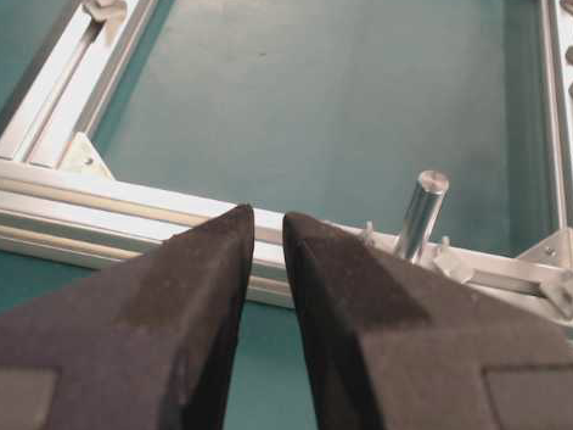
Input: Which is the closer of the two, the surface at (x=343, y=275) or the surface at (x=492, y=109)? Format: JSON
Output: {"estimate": "surface at (x=343, y=275)"}
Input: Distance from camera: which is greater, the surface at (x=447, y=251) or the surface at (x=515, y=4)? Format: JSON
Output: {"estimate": "surface at (x=515, y=4)"}
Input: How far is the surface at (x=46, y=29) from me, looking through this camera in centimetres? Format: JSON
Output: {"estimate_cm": 46}
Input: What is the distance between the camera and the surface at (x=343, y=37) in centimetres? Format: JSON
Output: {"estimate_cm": 48}
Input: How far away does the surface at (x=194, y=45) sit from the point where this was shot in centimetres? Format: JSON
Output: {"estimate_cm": 46}
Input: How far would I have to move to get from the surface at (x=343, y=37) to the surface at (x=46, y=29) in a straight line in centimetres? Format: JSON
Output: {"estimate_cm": 18}
